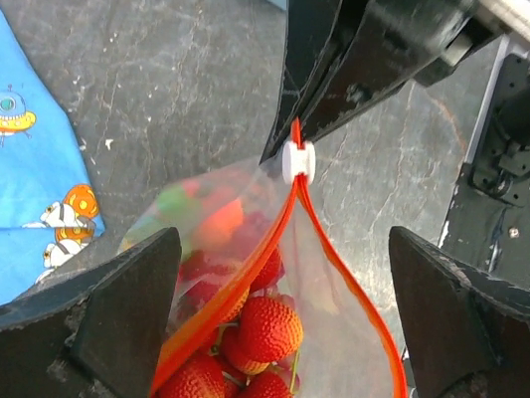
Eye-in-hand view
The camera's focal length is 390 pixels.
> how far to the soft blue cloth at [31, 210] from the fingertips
I'd put it at 302 millimetres.
